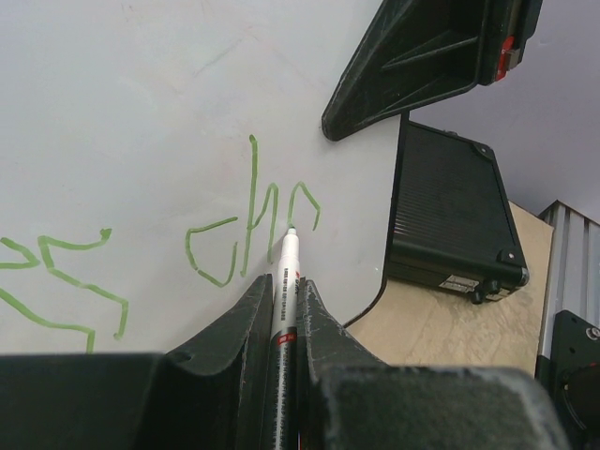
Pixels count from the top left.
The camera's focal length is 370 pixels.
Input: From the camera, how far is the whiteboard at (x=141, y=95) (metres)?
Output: Roughly 0.117 m
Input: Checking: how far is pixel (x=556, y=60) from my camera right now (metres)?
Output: Roughly 0.431 m
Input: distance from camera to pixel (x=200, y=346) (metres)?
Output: Roughly 0.075 m
